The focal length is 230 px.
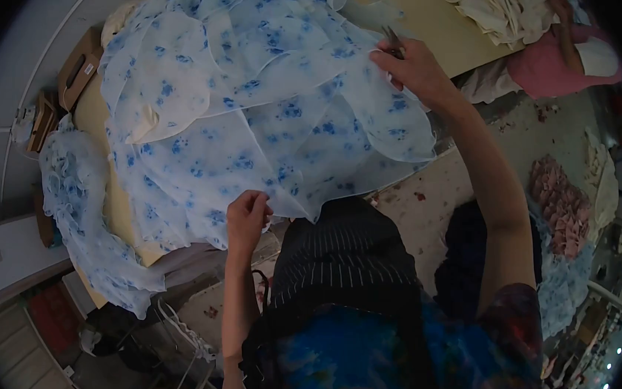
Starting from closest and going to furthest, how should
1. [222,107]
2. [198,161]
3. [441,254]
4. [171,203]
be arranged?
[222,107]
[198,161]
[171,203]
[441,254]

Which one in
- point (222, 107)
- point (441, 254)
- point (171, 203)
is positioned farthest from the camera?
point (441, 254)

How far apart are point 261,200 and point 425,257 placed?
1.305 metres

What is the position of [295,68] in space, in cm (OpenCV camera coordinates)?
(-2.3, -19.8, 31.9)

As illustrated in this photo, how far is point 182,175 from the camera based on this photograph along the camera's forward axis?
0.435 m

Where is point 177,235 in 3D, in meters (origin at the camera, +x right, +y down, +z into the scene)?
(-0.361, 0.104, 0.534)

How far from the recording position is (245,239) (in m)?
0.366

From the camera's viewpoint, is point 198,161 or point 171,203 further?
point 171,203

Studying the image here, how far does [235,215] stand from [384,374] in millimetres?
320

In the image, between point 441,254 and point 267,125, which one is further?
point 441,254

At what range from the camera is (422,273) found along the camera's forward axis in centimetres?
134.2

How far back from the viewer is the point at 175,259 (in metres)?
0.771

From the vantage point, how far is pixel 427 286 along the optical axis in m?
1.369

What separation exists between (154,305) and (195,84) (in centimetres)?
181.5

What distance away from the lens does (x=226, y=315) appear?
34.4cm

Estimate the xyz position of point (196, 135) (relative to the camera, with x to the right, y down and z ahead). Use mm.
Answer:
(-234, -125, 419)

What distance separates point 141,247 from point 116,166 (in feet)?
0.994

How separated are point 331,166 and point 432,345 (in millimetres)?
465

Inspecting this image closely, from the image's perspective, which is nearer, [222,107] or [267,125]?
[222,107]

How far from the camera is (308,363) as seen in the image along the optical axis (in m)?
0.176

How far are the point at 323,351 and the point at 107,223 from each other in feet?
2.858

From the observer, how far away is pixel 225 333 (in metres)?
0.341

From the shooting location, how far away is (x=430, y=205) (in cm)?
128.4
